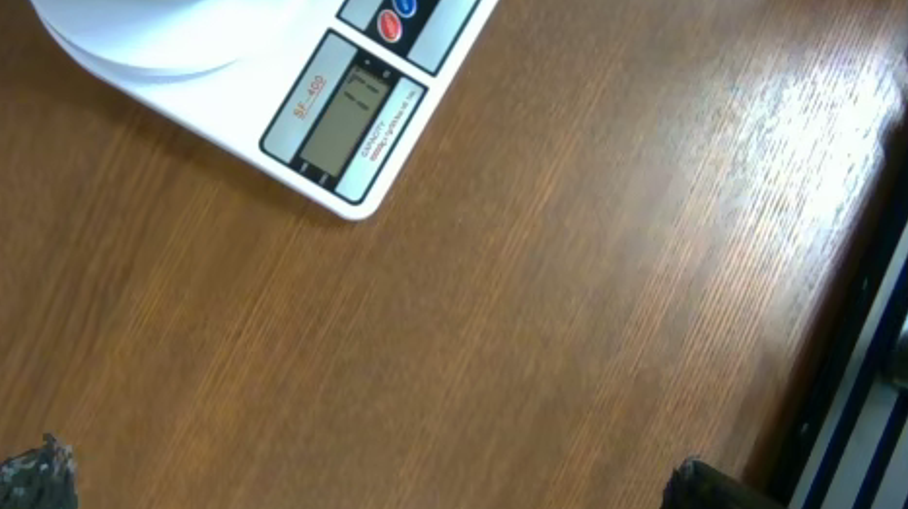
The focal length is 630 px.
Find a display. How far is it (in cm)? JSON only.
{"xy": [352, 109], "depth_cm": 29.9}
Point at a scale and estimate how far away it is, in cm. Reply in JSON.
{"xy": [296, 63], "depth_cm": 29.7}
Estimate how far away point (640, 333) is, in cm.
30.7
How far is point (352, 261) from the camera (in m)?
0.31
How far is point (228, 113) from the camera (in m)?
0.29
